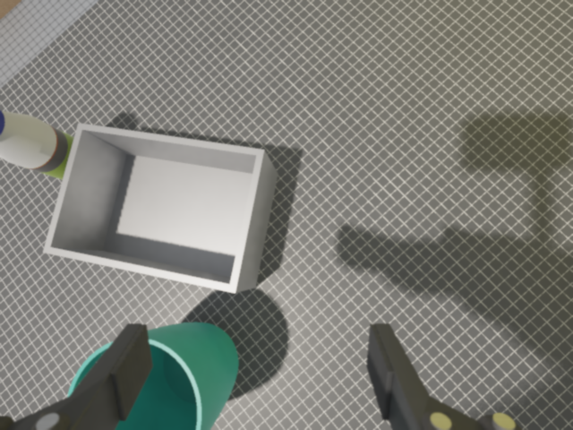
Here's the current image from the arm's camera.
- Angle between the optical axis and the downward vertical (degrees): 11 degrees
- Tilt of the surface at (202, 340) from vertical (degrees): 2 degrees
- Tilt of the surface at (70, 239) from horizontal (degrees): 90 degrees
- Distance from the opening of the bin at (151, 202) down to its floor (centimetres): 6.8 centimeters
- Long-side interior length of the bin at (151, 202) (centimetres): 15.8 centimeters
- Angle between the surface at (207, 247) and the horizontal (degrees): 0 degrees
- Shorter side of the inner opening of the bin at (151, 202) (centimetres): 10.4 centimeters
